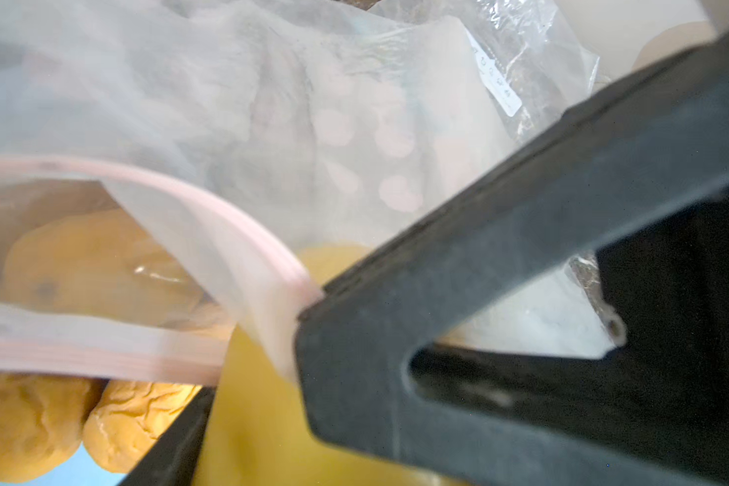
I need to move sideways to line up with the yellow potato seen at (16, 417), and the move is fifteen centimetres to the left.
Looking down the gripper's axis, the fingertips are behind the yellow potato seen at (16, 417) by three centimetres.
From the wrist cam's viewpoint, getting the tool on the yellow potato seen at (16, 417) means going down.
